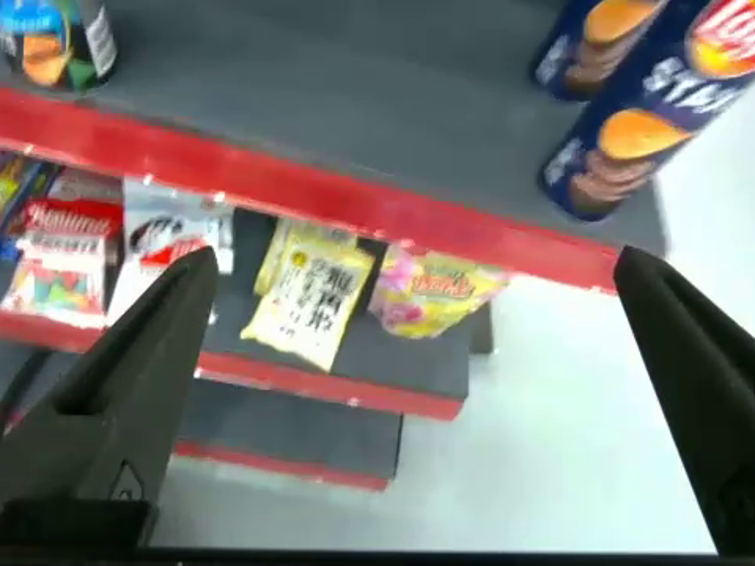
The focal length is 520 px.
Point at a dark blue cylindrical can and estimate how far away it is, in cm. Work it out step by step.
Pixel: (650, 118)
Endpoints: (638, 46), (709, 121)
Size in the image = sqrt((709 - 638)**2 + (121 - 46)**2) = 103 px
Physical size ~ 6.1 cm
Distance = focal length * physical size / size in the image = 520 * 6.1 / 103 = 30.8 cm
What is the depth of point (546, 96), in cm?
45.8
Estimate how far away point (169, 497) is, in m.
1.045
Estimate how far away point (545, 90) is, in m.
0.456
